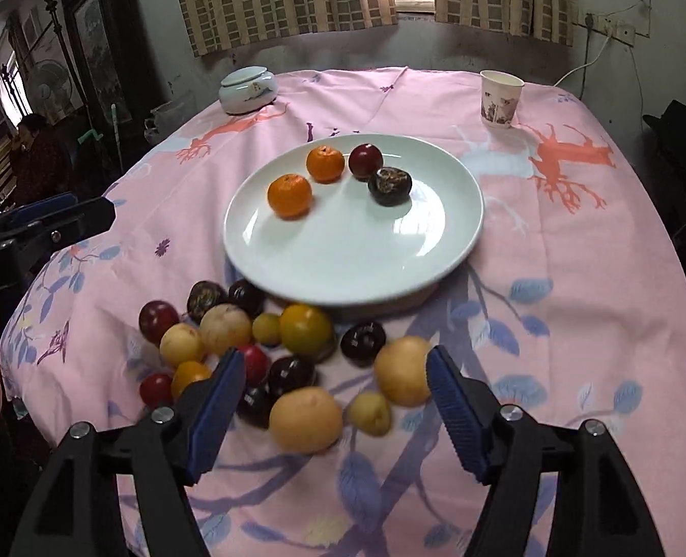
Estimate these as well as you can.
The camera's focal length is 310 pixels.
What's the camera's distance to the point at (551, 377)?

I'd estimate 18.2 centimeters.

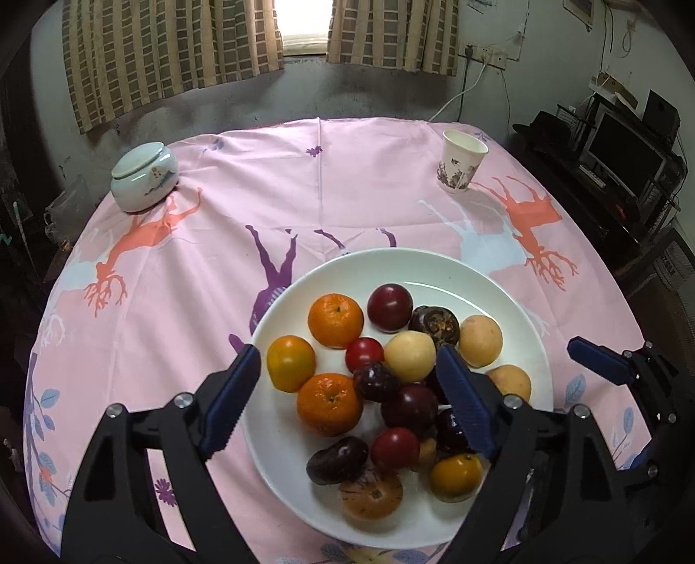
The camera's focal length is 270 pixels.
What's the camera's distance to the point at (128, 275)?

I'd estimate 26.1 centimeters.

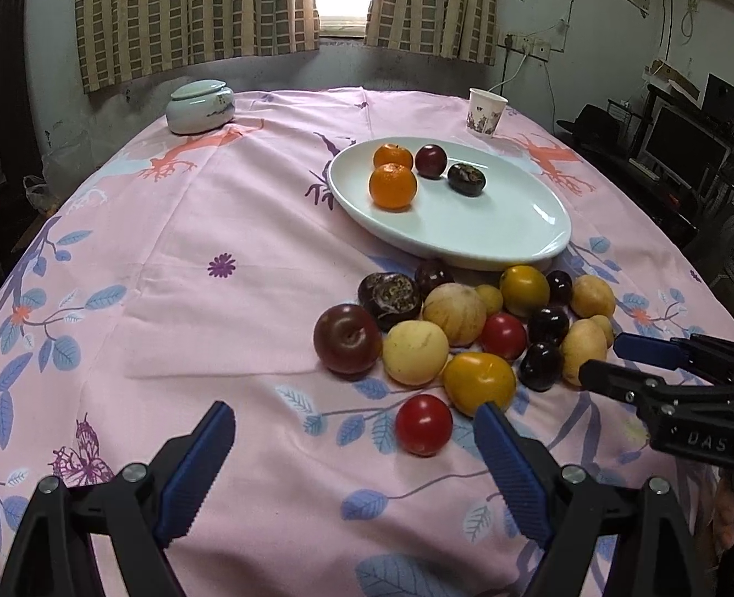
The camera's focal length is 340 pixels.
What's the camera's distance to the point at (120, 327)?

I'd estimate 20.3 centimeters.

